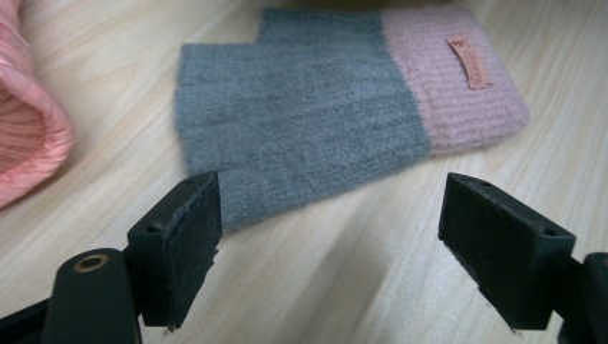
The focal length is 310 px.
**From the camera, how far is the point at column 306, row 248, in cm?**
12.3 centimeters

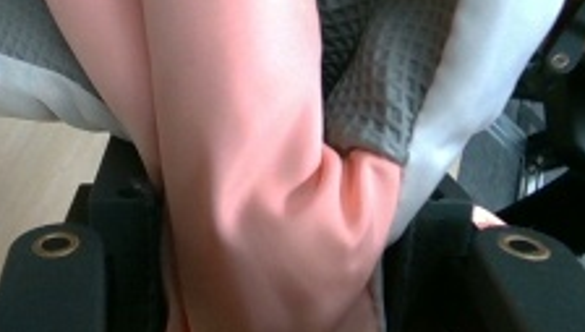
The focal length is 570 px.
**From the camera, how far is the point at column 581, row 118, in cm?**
35.4 centimeters

